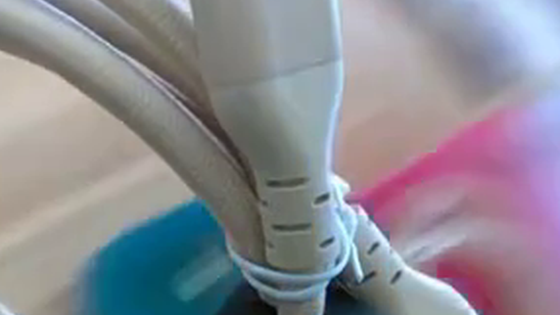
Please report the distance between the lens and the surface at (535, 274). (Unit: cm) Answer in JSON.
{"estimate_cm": 43.1}
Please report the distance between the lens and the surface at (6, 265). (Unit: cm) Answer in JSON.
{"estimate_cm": 30.7}
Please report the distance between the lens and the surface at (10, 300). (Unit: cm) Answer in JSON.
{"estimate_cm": 30.1}
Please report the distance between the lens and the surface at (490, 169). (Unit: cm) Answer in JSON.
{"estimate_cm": 44.9}
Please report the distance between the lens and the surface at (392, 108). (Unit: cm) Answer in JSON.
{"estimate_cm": 49.6}
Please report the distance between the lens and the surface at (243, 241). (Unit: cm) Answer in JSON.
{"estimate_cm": 8.8}
